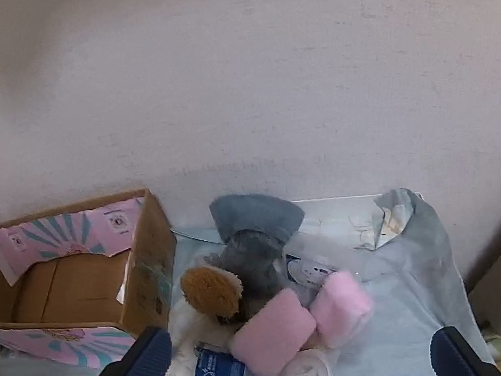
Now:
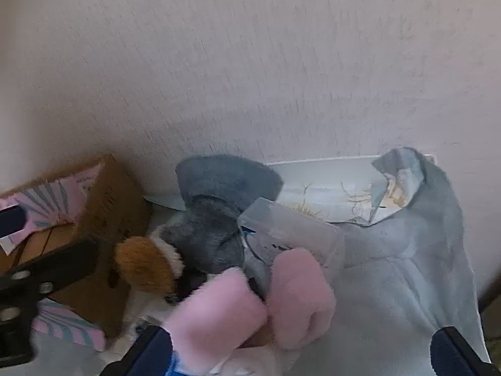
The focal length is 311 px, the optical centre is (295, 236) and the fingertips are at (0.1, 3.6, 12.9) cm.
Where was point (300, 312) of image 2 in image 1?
[347, 320]
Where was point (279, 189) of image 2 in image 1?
[301, 222]
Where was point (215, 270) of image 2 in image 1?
[267, 291]
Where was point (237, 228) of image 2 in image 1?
[280, 256]
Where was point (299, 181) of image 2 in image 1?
[315, 216]
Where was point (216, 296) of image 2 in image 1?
[278, 312]
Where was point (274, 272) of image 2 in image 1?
[323, 290]
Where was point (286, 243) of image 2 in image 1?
[329, 267]
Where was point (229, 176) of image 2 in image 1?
[270, 214]
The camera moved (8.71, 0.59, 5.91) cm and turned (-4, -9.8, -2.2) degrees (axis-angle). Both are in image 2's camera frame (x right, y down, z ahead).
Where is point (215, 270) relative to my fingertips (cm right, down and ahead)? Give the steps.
In image 1: (267, 291)
Lens distortion: small
Corrected for the turn = (267, 291) rotated by (4, 9.8, 2.2) degrees = (319, 269)
Disparity in x = 319 - 215 = 104 px
Pixels from centre = 319 - 295 = 24 px
Depth = (focal length * move right - pixels from centre * move ahead) / disparity = (311 * 8.71 - 24 * 5.91) / 104 = (2708.81 - 141.84) / 104 = 2566.97 / 104 = 24.7 cm
Right of the camera = (x - centre x) * depth / focal length = (215 - 295) * 24.7 / 311 = -6.4 cm
Down from the camera = (y - centre y) * depth / focal length = (270 - 236) * 24.7 / 311 = 2.7 cm
From the fingertips = (right, down, depth) - fingertips = (-6.4, 2.7, 24.7) - (0.1, 3.6, 12.9) = (-6.5, -0.9, 11.8) cm
Between the fingers? no
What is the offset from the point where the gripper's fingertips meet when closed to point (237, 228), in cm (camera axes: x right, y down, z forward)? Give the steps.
In image 1: (280, 256)
Lens distortion: small
Corrected for the turn = (280, 256) rotated by (4, 9.8, 2.2) degrees = (333, 235)
Disparity in x = 333 - 237 = 96 px
Pixels from centre = 333 - 295 = 38 px
Depth = (focal length * move right - pixels from centre * move ahead) / disparity = (311 * 8.71 - 38 * 5.91) / 96 = (2708.81 - 224.58) / 96 = 2484.23 / 96 = 25.9 cm
Right of the camera = (x - centre x) * depth / focal length = (237 - 295) * 25.9 / 311 = -4.8 cm
Down from the camera = (y - centre y) * depth / focal length = (228 - 236) * 25.9 / 311 = -0.7 cm
From the fingertips = (right, down, depth) - fingertips = (-4.8, -0.7, 25.9) - (0.1, 3.6, 12.9) = (-4.9, -4.3, 13.0) cm
Between the fingers? no
